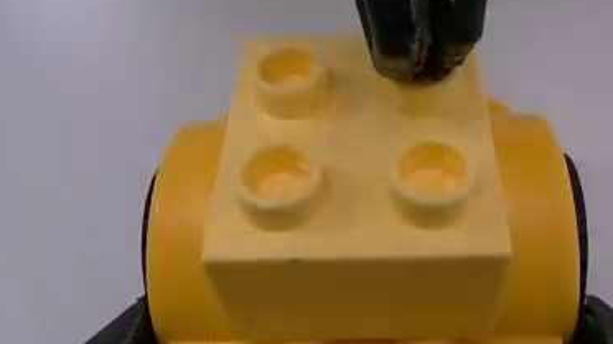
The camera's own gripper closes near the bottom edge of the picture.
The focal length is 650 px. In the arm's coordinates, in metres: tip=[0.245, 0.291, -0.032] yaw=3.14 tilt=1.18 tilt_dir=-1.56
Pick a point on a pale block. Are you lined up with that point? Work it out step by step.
Pale block: pixel (358, 275)
Going straight down, the gripper lands at: (369, 338)
Offset right in the picture ≈ 0.000 m
Offset up in the picture ≈ -0.005 m (as if seen from straight overhead; perspective puts the point's pixel above the landing spot)
Picture right, in the arm's axes = (cos(yaw), sin(yaw)) = (cos(3.14), sin(3.14)) = (-1.000, 0.002)
Picture up, in the arm's axes = (-sin(yaw), cos(yaw)) = (-0.002, -1.000)
Move = offset right × picture right + offset up × picture up = 0.000 × (-1.000, 0.002) + (-0.005) × (-0.002, -1.000) = (0.000, 0.005) m
Target = tip + move = (0.245, 0.291) + (0.000, 0.005) = (0.245, 0.296) m
Distance to move = √(0.000² + 0.005²) = 0.005 m
Lined up (within 0.02 m)? 0.005 < 0.02, so yes
